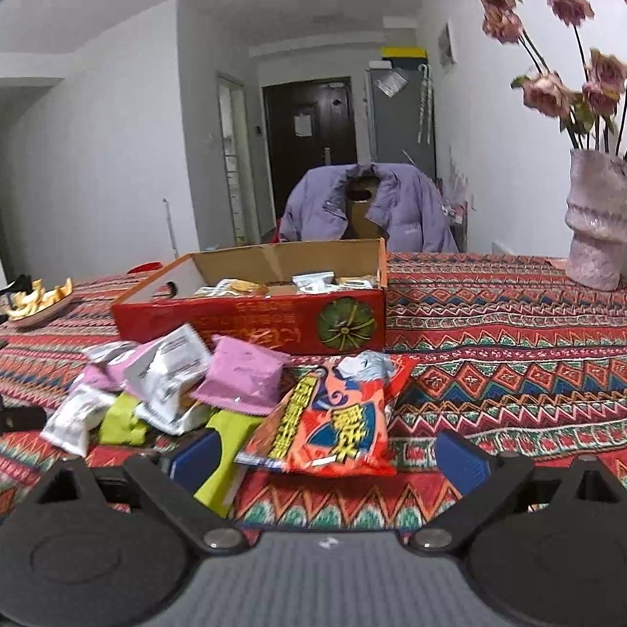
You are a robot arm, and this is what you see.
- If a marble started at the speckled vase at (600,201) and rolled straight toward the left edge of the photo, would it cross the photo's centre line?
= yes
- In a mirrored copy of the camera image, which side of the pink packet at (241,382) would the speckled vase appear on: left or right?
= left
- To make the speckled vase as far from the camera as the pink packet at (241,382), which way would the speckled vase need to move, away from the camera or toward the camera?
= toward the camera
